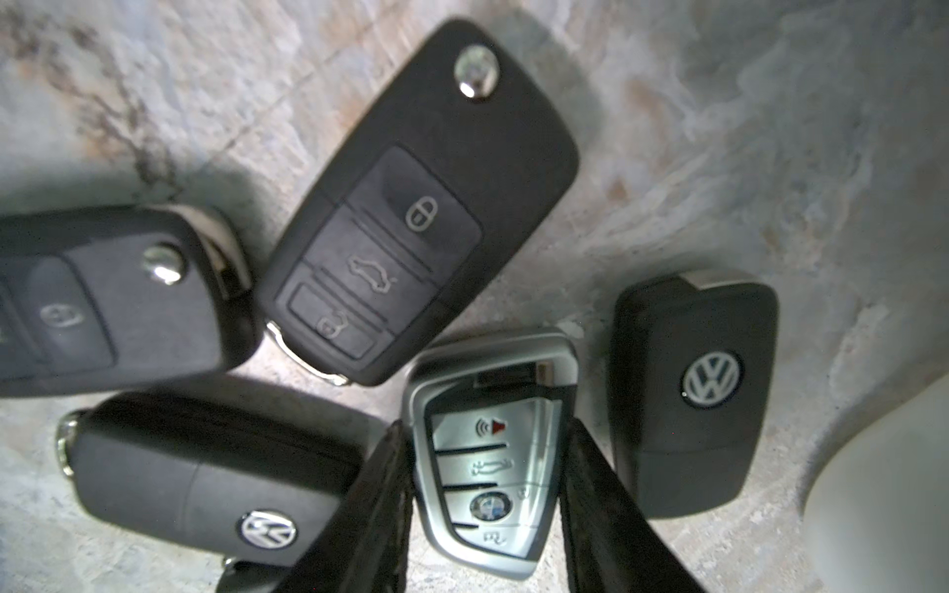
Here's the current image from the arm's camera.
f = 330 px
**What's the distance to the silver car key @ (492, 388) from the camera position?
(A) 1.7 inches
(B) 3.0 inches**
(B)

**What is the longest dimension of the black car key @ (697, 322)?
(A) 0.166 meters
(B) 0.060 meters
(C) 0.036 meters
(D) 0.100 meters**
(B)

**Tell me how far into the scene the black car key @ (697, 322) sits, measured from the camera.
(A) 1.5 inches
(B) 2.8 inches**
(B)

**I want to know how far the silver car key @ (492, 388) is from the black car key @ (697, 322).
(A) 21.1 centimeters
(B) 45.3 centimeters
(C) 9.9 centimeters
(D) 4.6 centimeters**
(D)

